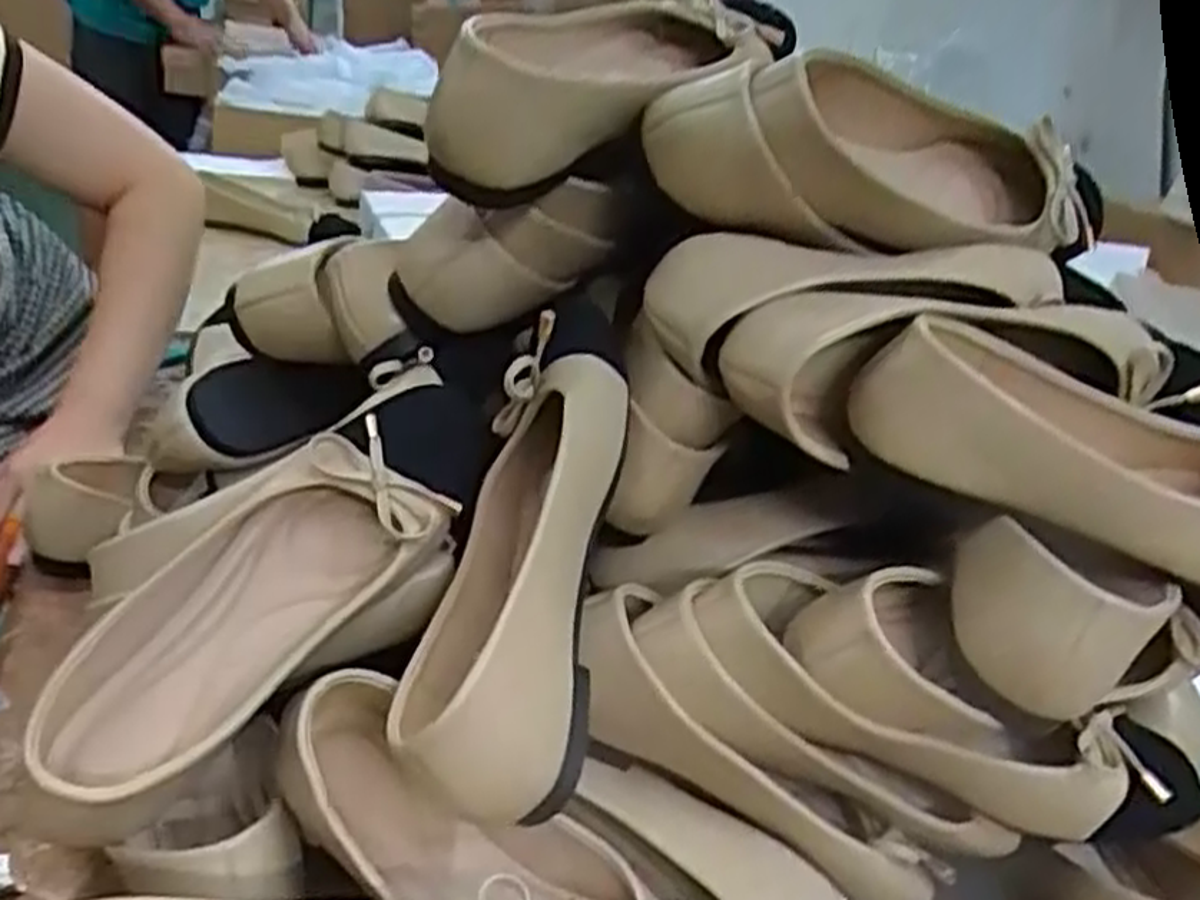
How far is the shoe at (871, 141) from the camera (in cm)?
51.4
